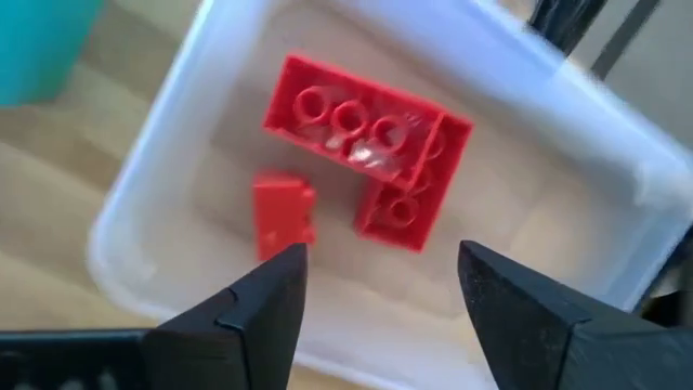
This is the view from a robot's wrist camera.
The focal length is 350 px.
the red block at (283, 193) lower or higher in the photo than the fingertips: Higher
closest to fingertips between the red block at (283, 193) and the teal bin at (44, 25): The red block
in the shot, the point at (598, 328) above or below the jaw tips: Below
